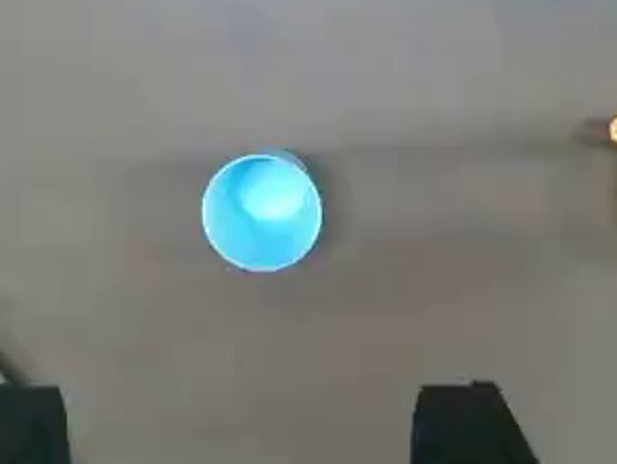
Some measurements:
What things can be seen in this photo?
There is a blue cup on a grayish surface, two dark gripper fingers at the bottom, and a bit of an orange-brown object at the right edge.
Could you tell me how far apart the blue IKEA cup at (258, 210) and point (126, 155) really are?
about 10.6 cm
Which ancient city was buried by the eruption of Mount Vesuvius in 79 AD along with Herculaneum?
Pompeii
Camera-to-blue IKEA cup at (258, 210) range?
about 59.4 cm
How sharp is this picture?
It is rather soft and blurry, with little fine detail.
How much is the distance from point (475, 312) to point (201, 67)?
about 27.3 cm
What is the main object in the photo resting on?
A plain grayish-brown surface
